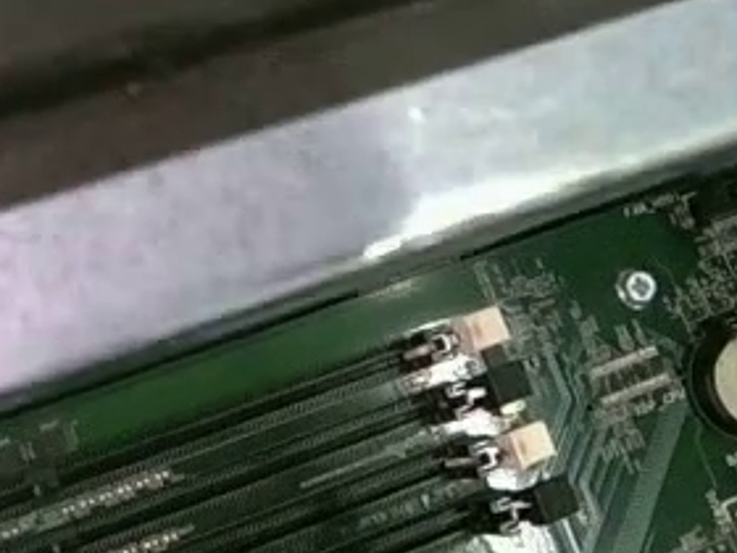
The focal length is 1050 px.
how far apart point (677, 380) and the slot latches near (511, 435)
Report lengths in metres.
~0.047 metres
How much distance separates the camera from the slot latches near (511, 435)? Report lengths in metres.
~0.183 metres
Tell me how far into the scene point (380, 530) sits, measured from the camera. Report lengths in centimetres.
~19.1 centimetres
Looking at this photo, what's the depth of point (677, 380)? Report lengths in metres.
~0.213 metres
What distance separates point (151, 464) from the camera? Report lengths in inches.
~7.2 inches
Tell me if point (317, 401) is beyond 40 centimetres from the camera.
no
